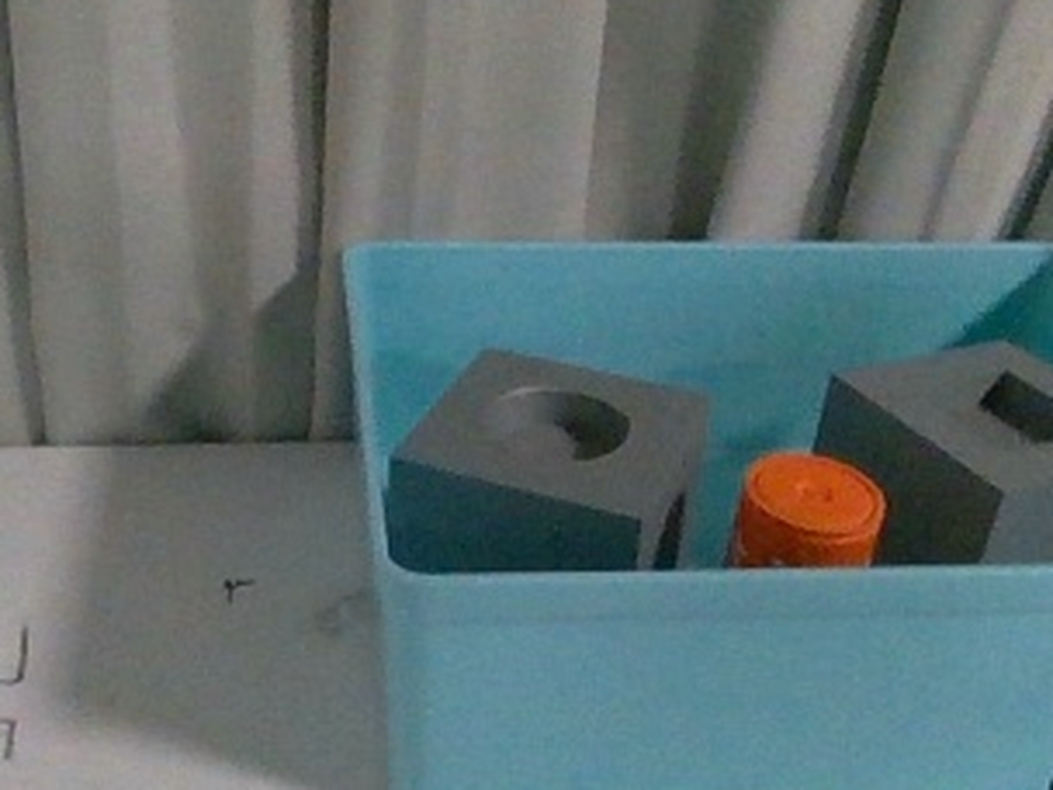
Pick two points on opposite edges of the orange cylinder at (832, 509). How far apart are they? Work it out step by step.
Physical size ≈ 4.6 cm
Edges: (739, 509), (885, 509)
Size in the image = 885 - 739 = 146 px
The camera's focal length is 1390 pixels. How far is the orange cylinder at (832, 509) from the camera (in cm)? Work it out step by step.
Depth = focal length * physical size / size in the image = 1390 * 4.6 / 146 = 43.8 cm
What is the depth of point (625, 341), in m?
0.596
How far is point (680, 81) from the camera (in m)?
0.563
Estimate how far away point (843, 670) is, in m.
0.403
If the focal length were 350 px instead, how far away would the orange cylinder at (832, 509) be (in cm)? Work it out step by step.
Depth = focal length * physical size / size in the image = 350 * 4.6 / 146 = 11.0 cm
